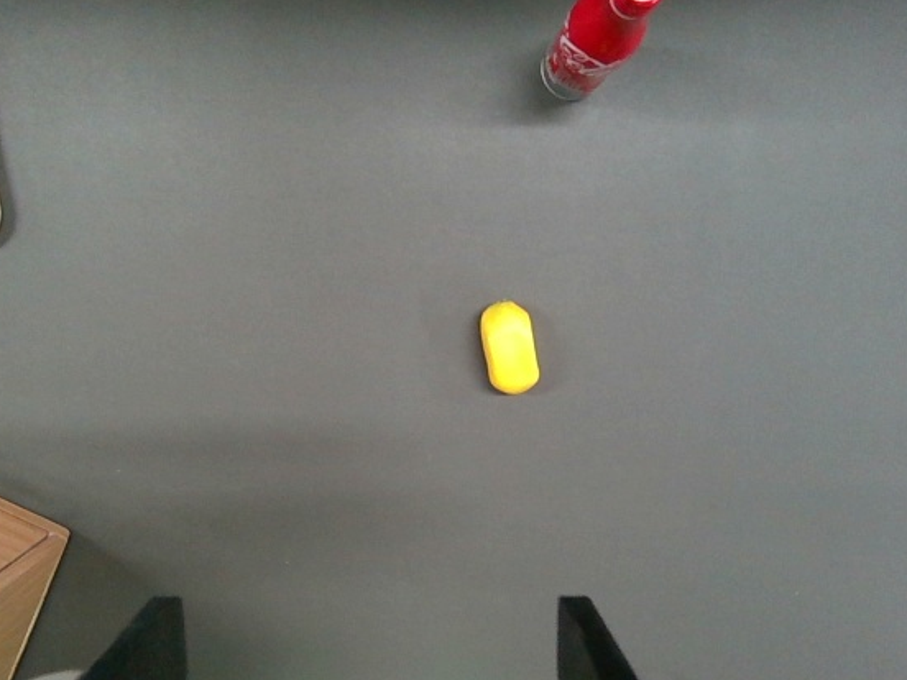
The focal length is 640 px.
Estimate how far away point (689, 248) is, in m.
0.555
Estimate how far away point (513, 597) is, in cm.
63.6
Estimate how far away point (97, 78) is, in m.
0.532
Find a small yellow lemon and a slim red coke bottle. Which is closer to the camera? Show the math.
Small yellow lemon: at (508, 349), depth ≈ 53.7 cm
Slim red coke bottle: at (597, 41), depth ≈ 40.3 cm
Compare the depths: 40.3 < 53.7
Answer: slim red coke bottle
